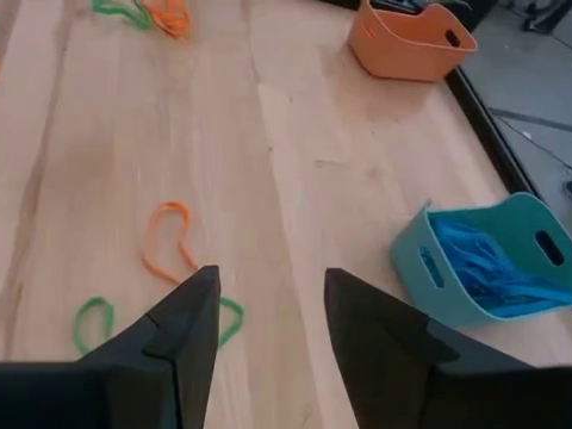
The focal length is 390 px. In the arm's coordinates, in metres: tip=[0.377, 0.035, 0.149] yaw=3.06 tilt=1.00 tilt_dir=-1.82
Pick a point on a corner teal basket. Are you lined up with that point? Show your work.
Corner teal basket: pixel (520, 224)
Spot straight below the gripper: (191, 390)
Gap right in the image ≈ 0.297 m
Gap up in the image ≈ 0.155 m
Image right, in the arm's axes = (cos(yaw), sin(yaw)) = (cos(3.06), sin(3.06)) = (-0.997, 0.082)
Image up, in the arm's axes = (-sin(yaw), cos(yaw)) = (-0.082, -0.997)
Move = gap right * image right + gap up * image up = 0.297 * (-0.997, 0.082) + 0.155 * (-0.082, -0.997) = (-0.309, -0.130) m
New position = tip + move = (0.377, 0.035) + (-0.309, -0.130) = (0.068, -0.095) m
Distance to move = sqrt((-0.309)^2 + (-0.130)^2) = 0.335 m
Lined up (within 0.02 m)? 0.335 >= 0.02, so no
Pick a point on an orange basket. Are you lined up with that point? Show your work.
Orange basket: pixel (409, 47)
Spot straight below the gripper: (191, 390)
Gap right in the image ≈ 0.222 m
Gap up in the image ≈ 0.377 m
Image right, in the arm's axes = (cos(yaw), sin(yaw)) = (cos(3.06), sin(3.06)) = (-0.997, 0.082)
Image up, in the arm's axes = (-sin(yaw), cos(yaw)) = (-0.082, -0.997)
Move = gap right * image right + gap up * image up = 0.222 * (-0.997, 0.082) + 0.377 * (-0.082, -0.997) = (-0.252, -0.358) m
New position = tip + move = (0.377, 0.035) + (-0.252, -0.358) = (0.125, -0.323) m
Distance to move = sqrt((-0.252)^2 + (-0.358)^2) = 0.438 m
Lined up (within 0.02 m)? 0.438 >= 0.02, so no
